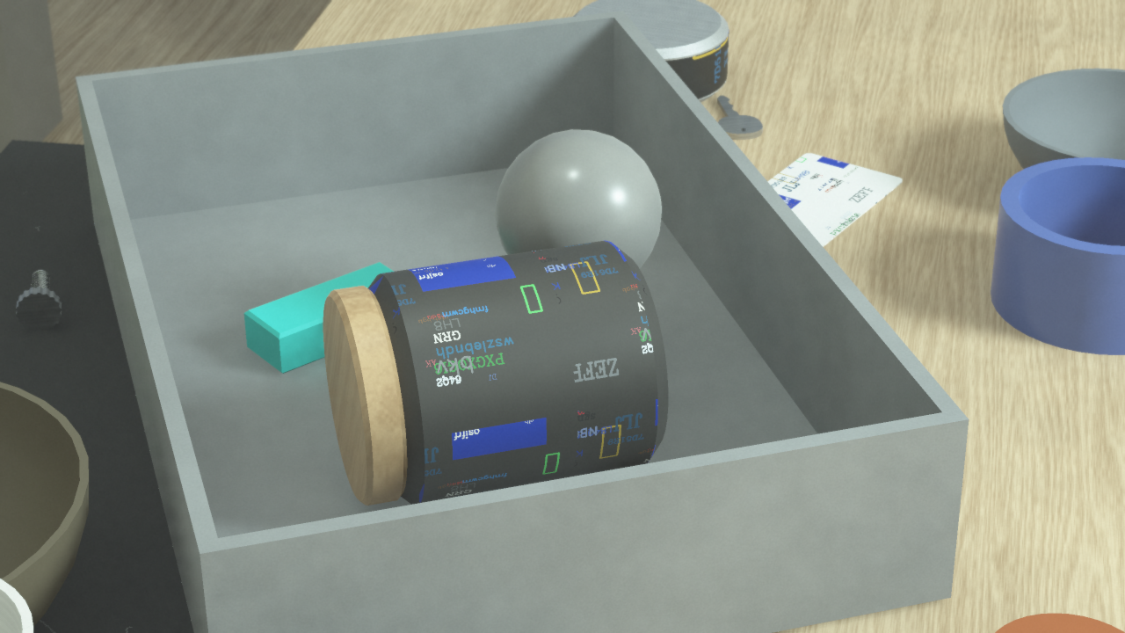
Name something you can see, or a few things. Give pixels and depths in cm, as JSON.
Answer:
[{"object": "key", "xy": [738, 122], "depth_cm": 112.4}, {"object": "card", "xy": [831, 192], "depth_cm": 106.0}]

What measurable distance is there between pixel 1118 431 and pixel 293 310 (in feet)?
1.112

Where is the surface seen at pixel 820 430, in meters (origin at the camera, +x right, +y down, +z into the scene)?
(0.101, 0.045, 0.866)

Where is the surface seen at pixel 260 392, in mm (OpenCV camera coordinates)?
(-123, 31, 899)

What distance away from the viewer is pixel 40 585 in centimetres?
70.9

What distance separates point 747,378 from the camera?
90.6 centimetres

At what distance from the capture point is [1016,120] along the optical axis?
1.066m

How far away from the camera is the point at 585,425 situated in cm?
79.6

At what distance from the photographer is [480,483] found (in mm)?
802

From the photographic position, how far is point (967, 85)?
1170 millimetres

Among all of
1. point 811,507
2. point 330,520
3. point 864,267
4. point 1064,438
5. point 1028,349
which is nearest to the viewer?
point 330,520

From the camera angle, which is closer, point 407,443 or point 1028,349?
point 407,443

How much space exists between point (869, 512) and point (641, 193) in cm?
17.8

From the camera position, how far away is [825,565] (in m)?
0.758

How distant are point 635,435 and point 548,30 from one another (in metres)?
0.303

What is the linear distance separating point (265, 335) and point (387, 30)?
14.67 inches

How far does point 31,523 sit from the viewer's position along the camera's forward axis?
78.7cm

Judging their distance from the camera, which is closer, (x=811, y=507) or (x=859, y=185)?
(x=811, y=507)
